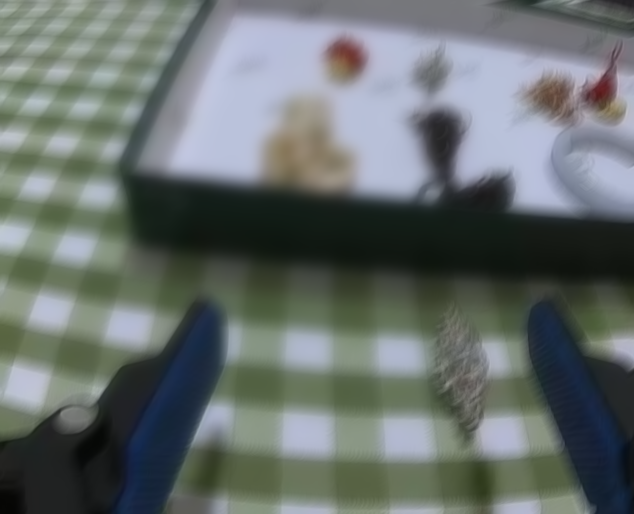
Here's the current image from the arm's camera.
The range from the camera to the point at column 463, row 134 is 25.3cm.
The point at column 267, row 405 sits 15.6cm from the camera.
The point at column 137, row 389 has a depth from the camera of 8.9cm.
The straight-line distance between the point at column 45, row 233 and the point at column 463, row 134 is 19.4cm.
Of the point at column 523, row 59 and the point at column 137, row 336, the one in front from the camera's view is the point at column 137, row 336.
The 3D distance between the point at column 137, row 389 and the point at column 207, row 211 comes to 9.2cm.
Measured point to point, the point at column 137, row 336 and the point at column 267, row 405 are 4.7cm apart.
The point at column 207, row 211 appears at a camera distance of 17.3cm.
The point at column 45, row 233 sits 18.9cm from the camera.
